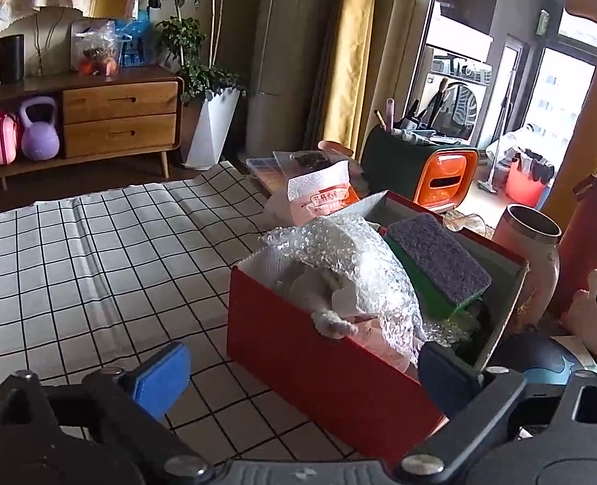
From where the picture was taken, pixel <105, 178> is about 1662 millimeters away.
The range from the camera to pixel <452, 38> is 1820 millimeters.
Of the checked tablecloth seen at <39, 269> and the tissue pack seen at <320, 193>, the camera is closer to the checked tablecloth.
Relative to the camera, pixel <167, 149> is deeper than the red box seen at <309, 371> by 1399 millimeters.
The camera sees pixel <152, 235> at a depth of 543 millimeters.
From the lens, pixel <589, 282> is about 446 millimeters away.
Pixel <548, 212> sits 1040 millimeters from the camera.
